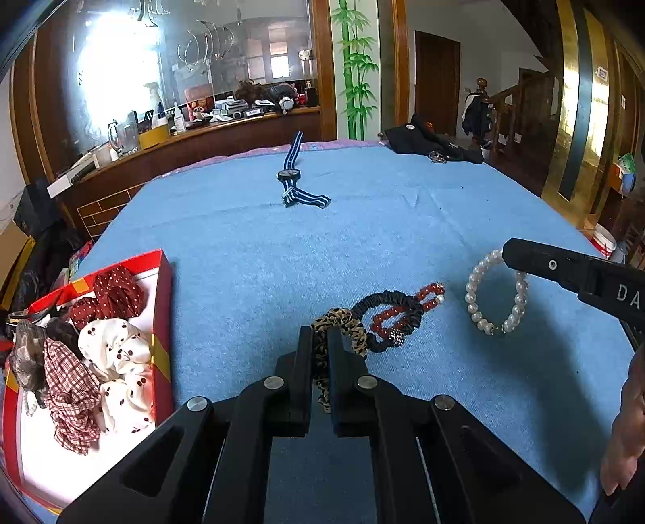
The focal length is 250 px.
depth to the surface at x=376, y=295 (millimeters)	207
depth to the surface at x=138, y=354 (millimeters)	123
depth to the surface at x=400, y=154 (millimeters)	515
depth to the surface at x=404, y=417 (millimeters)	61
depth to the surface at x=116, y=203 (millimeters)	673
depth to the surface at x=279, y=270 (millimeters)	240
